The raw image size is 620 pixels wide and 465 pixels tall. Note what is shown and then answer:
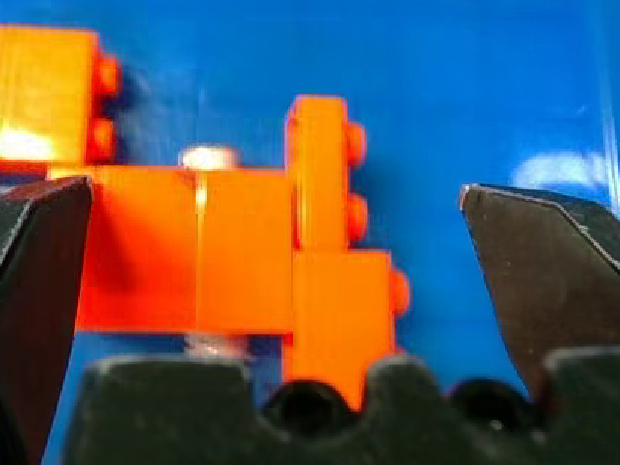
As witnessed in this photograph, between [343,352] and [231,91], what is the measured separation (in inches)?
2.59

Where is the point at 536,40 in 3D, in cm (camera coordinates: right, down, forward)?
(5.6, -4.8, 15.3)

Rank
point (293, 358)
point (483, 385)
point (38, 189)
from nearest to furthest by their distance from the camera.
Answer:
point (483, 385) → point (38, 189) → point (293, 358)

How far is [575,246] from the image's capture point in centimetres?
8.0

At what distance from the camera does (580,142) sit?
151 millimetres

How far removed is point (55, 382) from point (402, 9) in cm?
11.8

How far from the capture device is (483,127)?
14.7 cm

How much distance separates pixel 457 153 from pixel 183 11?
73 millimetres

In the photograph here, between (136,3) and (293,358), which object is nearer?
(293,358)

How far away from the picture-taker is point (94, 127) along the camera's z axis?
119 mm

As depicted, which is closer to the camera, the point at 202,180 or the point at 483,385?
the point at 483,385

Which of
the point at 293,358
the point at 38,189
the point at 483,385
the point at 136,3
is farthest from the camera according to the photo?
the point at 136,3

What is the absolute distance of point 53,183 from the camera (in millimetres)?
90

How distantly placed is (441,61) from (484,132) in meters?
0.020

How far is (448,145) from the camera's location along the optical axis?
5.69 inches

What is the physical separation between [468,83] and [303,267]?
7.1 centimetres

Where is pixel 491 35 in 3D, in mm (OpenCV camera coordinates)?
(45, -49, 151)

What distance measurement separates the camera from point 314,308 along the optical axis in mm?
106

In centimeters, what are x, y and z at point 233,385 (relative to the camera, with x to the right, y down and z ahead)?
(-0.7, 1.3, 5.3)

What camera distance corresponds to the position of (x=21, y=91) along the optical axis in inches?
4.43

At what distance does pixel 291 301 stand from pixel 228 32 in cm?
7.0

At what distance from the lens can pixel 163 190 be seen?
10.5 centimetres
